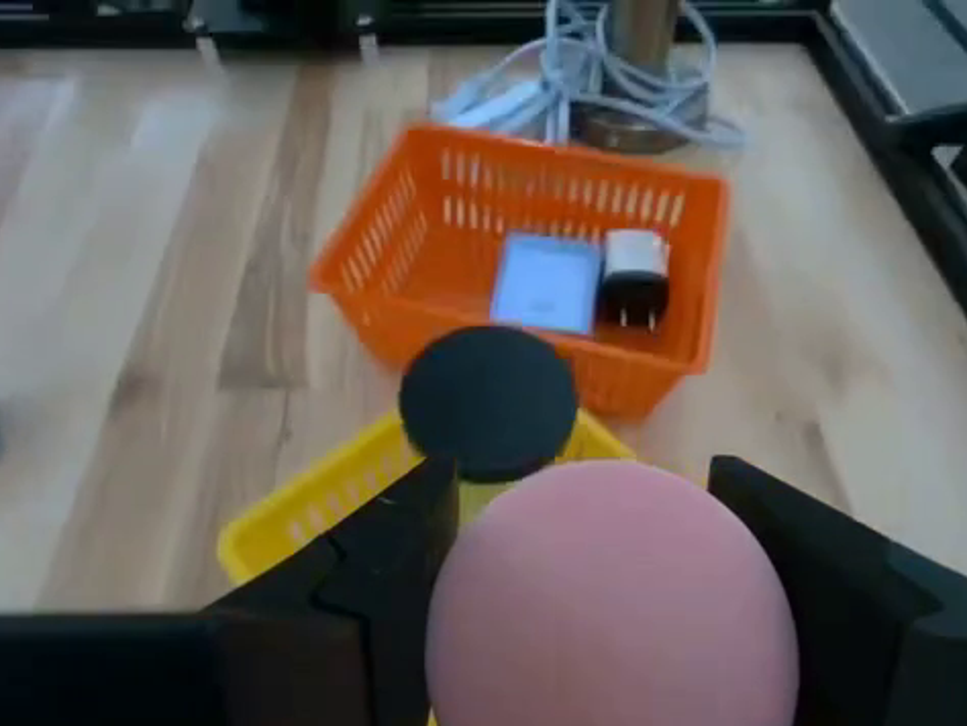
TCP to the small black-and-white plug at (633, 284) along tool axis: 7.5 inches
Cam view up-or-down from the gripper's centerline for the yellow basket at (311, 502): down
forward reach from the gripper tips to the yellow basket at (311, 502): 3.3 inches
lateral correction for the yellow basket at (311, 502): left
